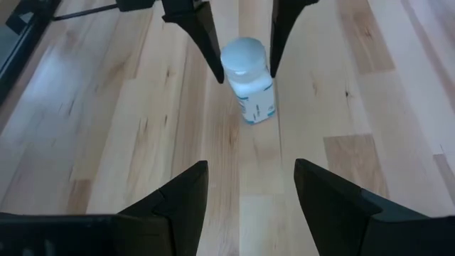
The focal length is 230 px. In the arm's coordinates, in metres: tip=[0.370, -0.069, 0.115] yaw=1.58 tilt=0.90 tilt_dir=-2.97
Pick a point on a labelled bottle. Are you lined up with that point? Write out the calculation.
Labelled bottle: at (244, 57)
Spot straight below the gripper: (267, 216)
Error right in the picture ≈ -0.005 m
Error up in the picture ≈ 0.115 m
Picture right, in the arm's axes = (cos(yaw), sin(yaw)) = (cos(1.58), sin(1.58)) = (-0.009, 1.000)
Picture up, in the arm's axes = (-sin(yaw), cos(yaw)) = (-1.000, -0.009)
Move = error right × picture right + error up × picture up = -0.005 × (-0.009, 1.000) + 0.115 × (-1.000, -0.009) = (-0.115, -0.006) m
Goal = tip + move = (0.370, -0.069) + (-0.115, -0.006) = (0.255, -0.075) m
Distance to move = √((-0.115)² + (-0.006)²) = 0.115 m
Lined up (within 0.02 m)? 0.115 ≥ 0.02, so no
